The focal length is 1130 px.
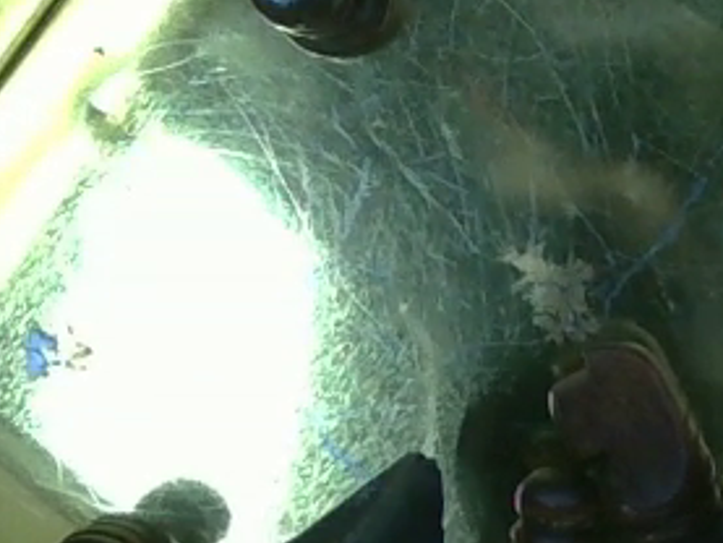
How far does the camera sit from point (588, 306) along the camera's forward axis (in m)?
0.159

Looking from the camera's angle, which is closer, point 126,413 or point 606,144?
point 606,144

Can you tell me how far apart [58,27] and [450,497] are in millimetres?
84

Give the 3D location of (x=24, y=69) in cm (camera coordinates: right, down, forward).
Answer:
(-4.4, -2.7, 16.9)

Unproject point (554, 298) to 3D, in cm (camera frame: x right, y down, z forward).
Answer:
(2.8, 0.4, 16.0)

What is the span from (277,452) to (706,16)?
8.8 cm

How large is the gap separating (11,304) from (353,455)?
5.3 cm

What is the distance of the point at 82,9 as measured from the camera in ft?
0.544

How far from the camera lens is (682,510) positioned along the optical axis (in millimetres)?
142

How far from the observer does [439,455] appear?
167mm

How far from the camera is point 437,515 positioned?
137 millimetres

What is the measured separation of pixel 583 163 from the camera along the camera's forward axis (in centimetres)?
15.6

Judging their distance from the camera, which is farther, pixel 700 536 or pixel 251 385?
pixel 251 385

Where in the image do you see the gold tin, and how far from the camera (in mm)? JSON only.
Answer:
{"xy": [184, 241], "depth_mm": 169}

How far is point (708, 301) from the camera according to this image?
6.10 inches

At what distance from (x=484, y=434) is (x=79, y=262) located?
2.45 inches

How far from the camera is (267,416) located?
171 mm
